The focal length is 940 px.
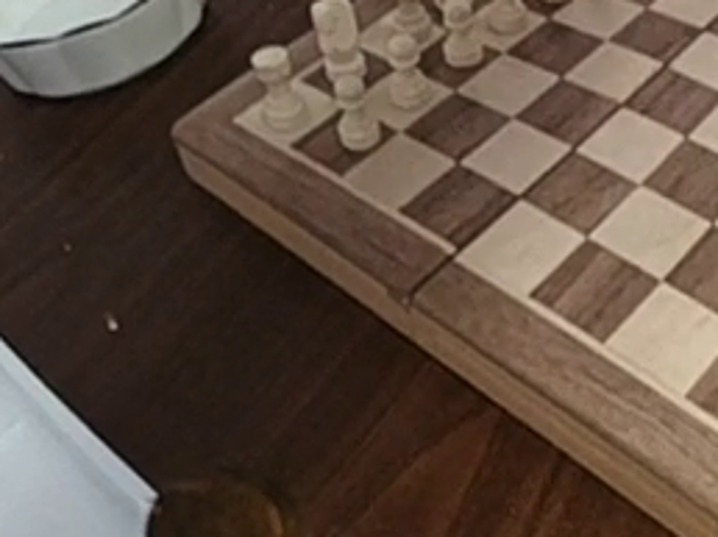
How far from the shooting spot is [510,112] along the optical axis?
0.345 meters

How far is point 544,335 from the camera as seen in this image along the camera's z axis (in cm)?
27.6

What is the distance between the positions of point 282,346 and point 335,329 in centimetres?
1.9

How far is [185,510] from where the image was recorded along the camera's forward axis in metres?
0.088

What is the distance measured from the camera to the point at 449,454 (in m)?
0.283

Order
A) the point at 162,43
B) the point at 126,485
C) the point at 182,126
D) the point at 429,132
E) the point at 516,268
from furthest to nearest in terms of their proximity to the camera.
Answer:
the point at 162,43 > the point at 182,126 > the point at 429,132 > the point at 516,268 > the point at 126,485

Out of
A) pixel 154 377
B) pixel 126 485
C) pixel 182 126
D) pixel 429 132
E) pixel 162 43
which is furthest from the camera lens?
pixel 162 43

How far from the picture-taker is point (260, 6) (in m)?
0.478

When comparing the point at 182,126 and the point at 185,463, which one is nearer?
the point at 185,463

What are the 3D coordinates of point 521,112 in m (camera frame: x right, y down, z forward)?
(0.061, -0.058, 0.344)

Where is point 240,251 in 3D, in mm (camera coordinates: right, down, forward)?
(-46, -6, 358)

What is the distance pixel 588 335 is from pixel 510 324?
2.4 cm

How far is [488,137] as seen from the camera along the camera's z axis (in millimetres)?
338

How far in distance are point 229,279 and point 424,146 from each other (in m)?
0.088

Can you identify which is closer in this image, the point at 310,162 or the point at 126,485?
the point at 126,485

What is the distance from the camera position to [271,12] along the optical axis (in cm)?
47.2

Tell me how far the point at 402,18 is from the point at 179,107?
11.6 centimetres

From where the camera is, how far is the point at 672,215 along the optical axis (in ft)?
0.979

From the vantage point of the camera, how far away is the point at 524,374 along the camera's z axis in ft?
0.882

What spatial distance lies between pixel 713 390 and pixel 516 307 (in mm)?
66

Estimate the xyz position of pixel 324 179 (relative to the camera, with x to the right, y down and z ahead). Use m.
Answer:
(-0.013, -0.032, 0.338)

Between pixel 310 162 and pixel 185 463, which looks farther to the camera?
pixel 310 162

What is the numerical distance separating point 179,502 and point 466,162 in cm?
25.6
